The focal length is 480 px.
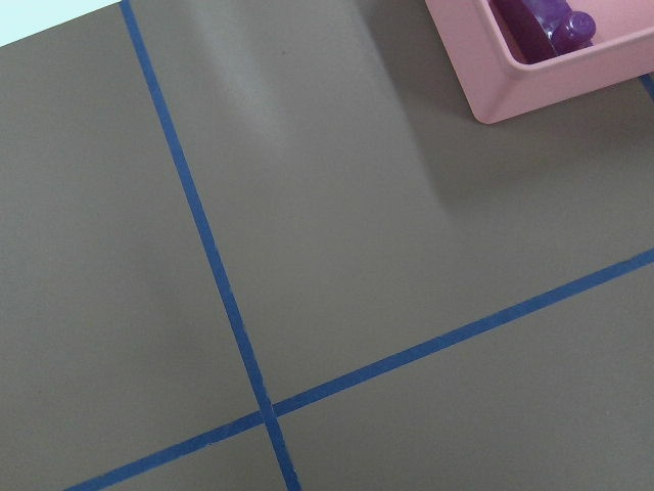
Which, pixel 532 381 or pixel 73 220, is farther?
pixel 73 220

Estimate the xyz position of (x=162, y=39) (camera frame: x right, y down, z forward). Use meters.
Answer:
(-0.152, -0.193, 0.438)

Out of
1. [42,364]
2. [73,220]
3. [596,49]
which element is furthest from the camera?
[73,220]

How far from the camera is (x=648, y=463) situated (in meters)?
0.35

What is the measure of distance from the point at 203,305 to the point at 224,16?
26.6 cm

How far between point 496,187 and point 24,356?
409 millimetres

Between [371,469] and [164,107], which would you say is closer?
[371,469]

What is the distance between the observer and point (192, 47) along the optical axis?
43.5 cm

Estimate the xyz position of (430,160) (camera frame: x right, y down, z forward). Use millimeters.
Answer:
(87, -75, 402)

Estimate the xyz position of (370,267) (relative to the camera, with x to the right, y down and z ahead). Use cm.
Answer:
(3.5, 1.6, 38.5)

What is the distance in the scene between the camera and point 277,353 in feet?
1.23

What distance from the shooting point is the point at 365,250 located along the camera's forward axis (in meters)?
0.39

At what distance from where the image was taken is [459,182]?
0.40m

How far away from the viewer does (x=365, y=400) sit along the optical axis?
364 mm

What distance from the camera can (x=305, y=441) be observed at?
0.36 m

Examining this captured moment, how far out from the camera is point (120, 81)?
16.98 inches

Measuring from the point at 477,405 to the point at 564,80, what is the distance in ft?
0.81

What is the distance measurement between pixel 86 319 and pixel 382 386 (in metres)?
0.24

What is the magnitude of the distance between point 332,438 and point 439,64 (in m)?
0.33

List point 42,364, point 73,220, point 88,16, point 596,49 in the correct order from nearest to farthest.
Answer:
point 596,49 → point 42,364 → point 73,220 → point 88,16

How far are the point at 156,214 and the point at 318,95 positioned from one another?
17.3 centimetres

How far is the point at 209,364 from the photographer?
0.38 metres
